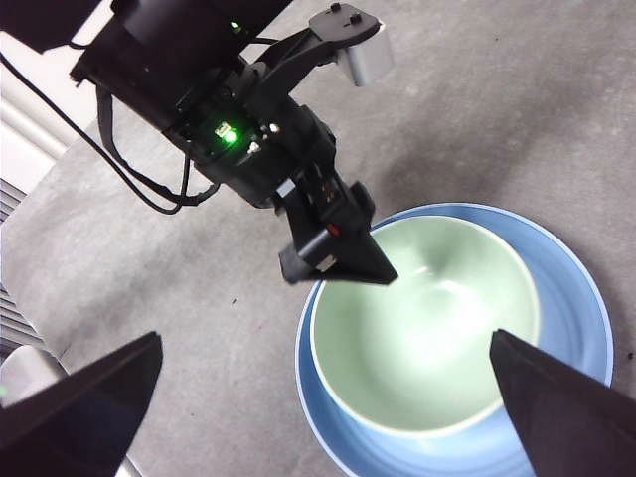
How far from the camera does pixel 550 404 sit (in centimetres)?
9.4

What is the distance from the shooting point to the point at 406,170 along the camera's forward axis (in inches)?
15.65

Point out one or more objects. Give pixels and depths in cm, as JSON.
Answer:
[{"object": "plate", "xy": [576, 299], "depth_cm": 27.6}, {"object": "bowl", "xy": [427, 329], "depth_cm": 31.7}]

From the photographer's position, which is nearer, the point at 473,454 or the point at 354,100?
the point at 473,454

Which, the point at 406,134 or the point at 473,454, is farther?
the point at 406,134

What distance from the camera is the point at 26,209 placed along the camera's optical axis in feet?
2.218

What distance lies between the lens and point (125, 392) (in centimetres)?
10.4

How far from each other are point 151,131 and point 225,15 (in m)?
0.481

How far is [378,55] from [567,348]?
20.7 cm

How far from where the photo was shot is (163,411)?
1.251 feet

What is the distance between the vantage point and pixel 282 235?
423 millimetres

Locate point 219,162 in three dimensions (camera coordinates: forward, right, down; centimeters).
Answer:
(22.7, -5.4, -3.8)

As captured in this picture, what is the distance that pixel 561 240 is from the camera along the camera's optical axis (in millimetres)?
309

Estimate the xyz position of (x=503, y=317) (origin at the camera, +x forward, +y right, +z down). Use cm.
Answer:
(29.3, 11.6, 5.3)

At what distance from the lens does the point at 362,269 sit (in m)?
0.271

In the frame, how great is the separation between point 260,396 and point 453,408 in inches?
5.88

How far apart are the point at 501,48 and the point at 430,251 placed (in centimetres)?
23.2

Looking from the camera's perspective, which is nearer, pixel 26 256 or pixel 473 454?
pixel 473 454
